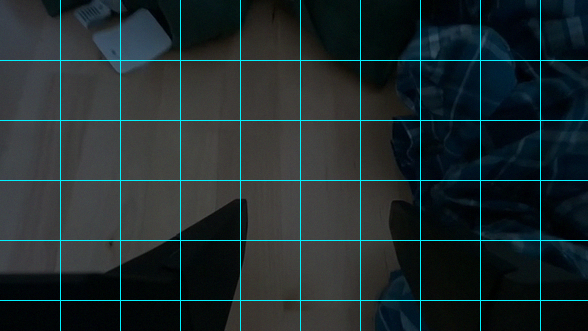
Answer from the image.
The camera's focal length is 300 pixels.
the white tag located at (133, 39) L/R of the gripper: Left
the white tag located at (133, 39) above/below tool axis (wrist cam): 7cm up
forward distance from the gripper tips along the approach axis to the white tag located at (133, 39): 16cm
